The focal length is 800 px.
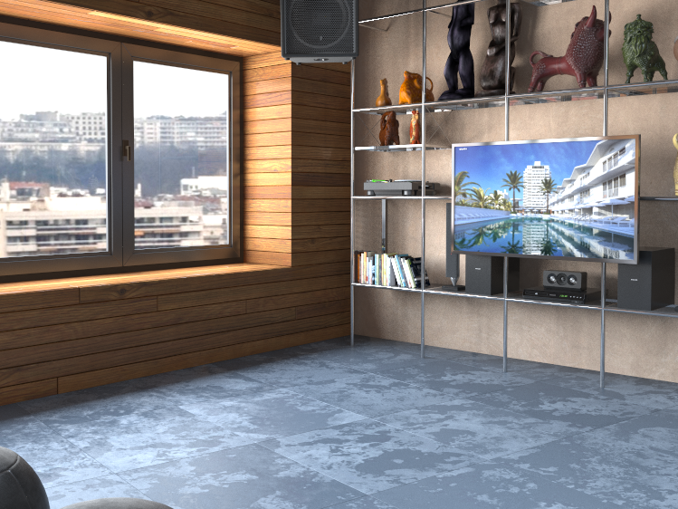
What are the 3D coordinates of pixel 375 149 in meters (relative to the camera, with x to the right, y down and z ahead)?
(0.25, -0.71, 5.44)

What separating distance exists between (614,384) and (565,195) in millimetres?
1042

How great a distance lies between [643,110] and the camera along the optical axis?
441 centimetres

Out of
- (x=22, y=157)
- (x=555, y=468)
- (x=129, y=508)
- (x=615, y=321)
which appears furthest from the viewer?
(x=615, y=321)

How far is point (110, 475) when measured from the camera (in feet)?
9.48

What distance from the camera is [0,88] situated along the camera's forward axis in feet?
13.7

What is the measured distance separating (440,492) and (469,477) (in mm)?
186

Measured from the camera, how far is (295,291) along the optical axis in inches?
210

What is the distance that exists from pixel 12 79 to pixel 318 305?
7.97 feet

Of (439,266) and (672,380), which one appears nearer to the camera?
(672,380)

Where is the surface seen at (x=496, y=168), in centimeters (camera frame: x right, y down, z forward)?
(87, -48, 446)

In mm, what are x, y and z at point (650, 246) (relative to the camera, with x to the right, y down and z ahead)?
(1689, -44, 4415)

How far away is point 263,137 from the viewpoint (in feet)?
17.7

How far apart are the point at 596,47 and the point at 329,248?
2215mm

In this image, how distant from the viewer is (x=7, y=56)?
4.20 meters

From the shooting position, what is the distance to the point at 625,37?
410 cm

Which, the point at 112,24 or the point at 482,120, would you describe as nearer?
the point at 112,24

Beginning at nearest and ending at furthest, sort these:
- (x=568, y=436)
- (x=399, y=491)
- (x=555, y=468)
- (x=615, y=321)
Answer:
(x=399, y=491) < (x=555, y=468) < (x=568, y=436) < (x=615, y=321)

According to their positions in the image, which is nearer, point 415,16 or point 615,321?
point 615,321

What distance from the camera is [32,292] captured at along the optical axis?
3.89m

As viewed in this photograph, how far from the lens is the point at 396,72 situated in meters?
5.45

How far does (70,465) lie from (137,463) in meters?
0.25

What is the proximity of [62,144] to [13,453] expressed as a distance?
304 centimetres
